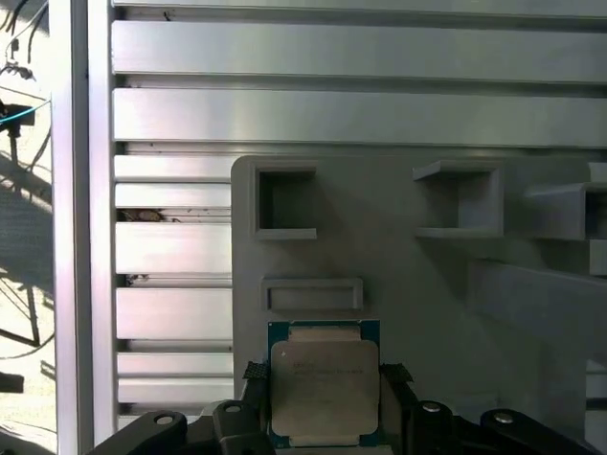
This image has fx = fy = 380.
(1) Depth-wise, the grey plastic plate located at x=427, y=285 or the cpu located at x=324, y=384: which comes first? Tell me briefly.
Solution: The cpu is closest.
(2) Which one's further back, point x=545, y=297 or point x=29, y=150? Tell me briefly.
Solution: That would be point x=29, y=150.
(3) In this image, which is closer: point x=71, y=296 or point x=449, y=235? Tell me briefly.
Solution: Point x=449, y=235 is closer.
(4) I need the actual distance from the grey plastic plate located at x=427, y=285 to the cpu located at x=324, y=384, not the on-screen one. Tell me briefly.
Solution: About 110 mm.
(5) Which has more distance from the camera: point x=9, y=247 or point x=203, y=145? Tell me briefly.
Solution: Point x=9, y=247 is the more distant one.
